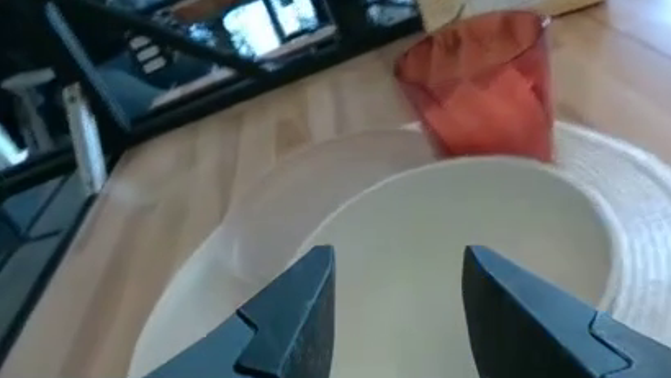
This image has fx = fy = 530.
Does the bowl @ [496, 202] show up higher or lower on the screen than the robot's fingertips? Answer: The bowl @ [496, 202] is higher in the photo.
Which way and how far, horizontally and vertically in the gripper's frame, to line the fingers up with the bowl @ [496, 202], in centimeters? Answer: The gripper should go 6.1 cm to the right and 5.0 cm down.
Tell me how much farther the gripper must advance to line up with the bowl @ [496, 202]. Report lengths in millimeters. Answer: 164 mm along the approach axis.
